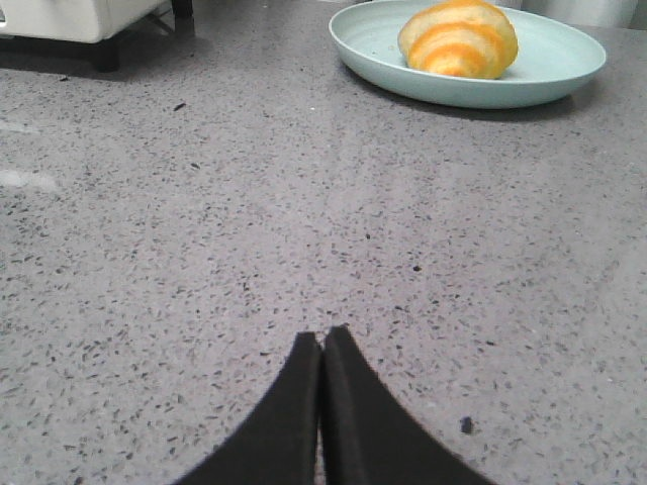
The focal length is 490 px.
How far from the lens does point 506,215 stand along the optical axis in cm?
23.8

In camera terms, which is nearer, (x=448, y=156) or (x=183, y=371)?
(x=183, y=371)

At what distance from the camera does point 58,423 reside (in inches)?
5.67

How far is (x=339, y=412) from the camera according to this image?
8.3cm

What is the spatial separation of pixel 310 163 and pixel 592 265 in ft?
0.471

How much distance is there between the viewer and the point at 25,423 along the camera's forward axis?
0.470 ft

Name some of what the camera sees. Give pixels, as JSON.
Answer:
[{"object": "plate", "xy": [384, 61]}]

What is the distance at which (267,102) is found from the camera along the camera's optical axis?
0.327m

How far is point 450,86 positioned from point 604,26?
0.336 m

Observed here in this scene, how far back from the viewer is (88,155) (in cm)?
26.1

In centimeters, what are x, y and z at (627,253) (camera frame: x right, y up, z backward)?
(13.2, -0.9, -22.0)

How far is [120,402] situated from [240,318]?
0.046 meters

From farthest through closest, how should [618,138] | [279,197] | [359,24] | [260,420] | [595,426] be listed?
[359,24] > [618,138] > [279,197] > [595,426] > [260,420]

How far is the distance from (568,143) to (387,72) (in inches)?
4.71

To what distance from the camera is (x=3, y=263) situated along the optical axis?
0.638 ft

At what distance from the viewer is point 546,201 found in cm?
25.0

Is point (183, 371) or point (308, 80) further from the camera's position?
point (308, 80)

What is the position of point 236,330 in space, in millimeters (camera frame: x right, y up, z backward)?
(-32, -35, -174)
